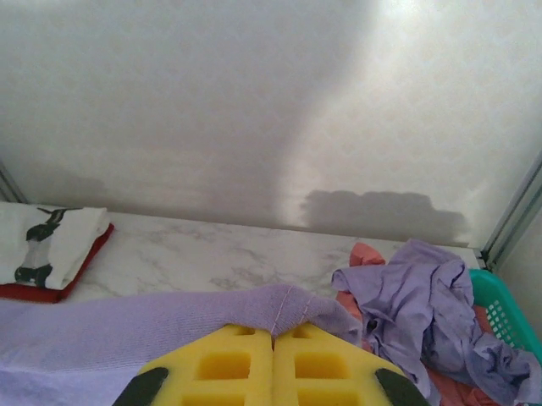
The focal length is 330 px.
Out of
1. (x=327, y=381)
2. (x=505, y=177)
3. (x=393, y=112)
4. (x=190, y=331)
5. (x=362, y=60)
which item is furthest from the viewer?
(x=505, y=177)

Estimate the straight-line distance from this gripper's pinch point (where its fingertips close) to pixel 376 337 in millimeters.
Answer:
458

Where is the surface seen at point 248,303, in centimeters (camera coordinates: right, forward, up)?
(-0.6, 8.8, -2.6)

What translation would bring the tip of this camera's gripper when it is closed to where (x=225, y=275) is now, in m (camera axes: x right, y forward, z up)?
(-0.095, 0.603, -0.109)

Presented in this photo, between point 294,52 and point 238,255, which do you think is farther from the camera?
point 238,255

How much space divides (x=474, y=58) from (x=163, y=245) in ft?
2.267

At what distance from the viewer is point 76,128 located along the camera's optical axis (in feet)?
2.317

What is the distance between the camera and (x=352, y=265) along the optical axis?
1.837ft

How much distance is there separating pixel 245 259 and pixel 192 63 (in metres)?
0.403

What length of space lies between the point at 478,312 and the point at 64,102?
858mm

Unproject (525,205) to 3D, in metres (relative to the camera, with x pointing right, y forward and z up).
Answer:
(0.489, 0.633, 0.001)

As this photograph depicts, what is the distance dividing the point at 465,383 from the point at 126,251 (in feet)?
2.244

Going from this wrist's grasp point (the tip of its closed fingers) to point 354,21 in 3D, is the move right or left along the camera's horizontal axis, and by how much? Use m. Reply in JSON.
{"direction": "right", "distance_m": 0.123}

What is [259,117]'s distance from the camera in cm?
61.8

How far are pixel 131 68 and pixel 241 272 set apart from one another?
0.443 metres

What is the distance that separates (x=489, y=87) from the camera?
0.525 meters

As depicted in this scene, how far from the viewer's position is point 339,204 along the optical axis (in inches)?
28.84

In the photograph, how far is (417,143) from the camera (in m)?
0.607

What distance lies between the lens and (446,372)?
0.492 metres

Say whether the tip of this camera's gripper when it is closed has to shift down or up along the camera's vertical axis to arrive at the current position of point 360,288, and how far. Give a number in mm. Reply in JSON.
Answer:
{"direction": "down", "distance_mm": 94}

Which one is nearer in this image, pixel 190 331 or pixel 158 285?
pixel 190 331

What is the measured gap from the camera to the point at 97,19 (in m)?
0.541

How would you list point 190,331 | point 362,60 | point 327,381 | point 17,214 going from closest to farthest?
point 327,381 < point 190,331 < point 362,60 < point 17,214

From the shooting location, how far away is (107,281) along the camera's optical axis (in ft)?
2.269

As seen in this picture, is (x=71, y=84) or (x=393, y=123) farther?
(x=71, y=84)

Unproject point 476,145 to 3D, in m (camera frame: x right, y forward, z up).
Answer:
(0.370, 0.595, 0.108)

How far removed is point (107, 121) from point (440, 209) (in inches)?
28.26
